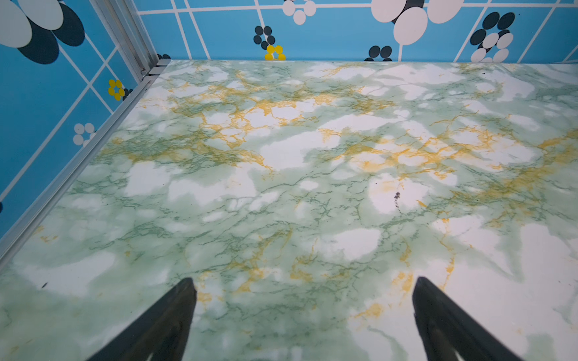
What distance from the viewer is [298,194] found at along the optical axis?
0.22m

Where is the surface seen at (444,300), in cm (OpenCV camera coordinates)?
(5.5, 4.0, 7.9)

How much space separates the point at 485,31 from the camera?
0.35 m

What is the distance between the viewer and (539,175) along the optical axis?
8.45 inches

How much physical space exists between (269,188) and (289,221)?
4.0 cm

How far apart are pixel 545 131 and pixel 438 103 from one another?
0.12 metres

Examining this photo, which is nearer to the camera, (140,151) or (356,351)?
(356,351)

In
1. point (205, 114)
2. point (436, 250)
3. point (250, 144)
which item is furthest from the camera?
point (205, 114)

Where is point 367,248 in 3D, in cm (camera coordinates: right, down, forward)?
(6.5, 5.2, 18.3)

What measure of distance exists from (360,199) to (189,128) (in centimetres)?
22.1

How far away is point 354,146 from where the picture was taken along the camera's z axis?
9.84 inches

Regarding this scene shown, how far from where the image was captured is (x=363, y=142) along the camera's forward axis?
253mm

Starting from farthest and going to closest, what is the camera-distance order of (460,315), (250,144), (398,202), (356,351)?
(250,144) → (398,202) → (356,351) → (460,315)

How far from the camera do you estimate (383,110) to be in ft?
0.94

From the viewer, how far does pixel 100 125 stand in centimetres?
30.6

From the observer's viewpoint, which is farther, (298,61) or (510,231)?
(298,61)

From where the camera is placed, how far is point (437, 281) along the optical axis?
0.546ft

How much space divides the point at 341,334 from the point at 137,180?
23.0 cm

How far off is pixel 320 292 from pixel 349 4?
38.3 cm

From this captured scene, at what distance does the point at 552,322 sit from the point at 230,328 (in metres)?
0.22

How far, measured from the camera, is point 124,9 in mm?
337

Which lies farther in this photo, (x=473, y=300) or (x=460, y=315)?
(x=473, y=300)

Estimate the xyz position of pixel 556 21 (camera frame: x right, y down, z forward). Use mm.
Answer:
(461, -255, 339)
